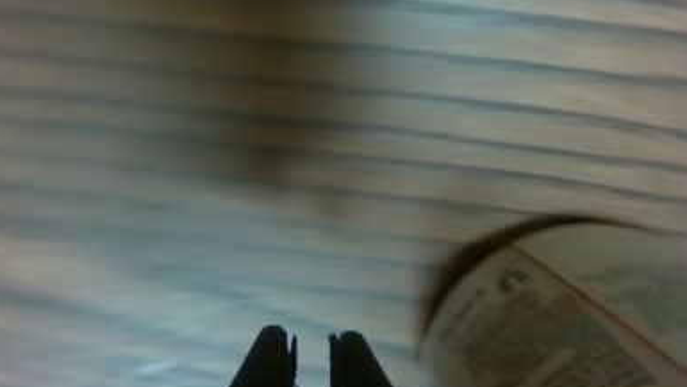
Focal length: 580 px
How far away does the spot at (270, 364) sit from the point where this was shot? 7.9cm or so.
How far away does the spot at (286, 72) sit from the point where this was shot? 11.3cm or so.
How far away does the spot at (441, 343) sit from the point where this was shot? 11.8cm or so.
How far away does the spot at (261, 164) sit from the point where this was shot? 11.8cm or so.
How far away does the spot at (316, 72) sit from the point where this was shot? 11.3cm or so.
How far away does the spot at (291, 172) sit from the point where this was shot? 11.9cm or so.
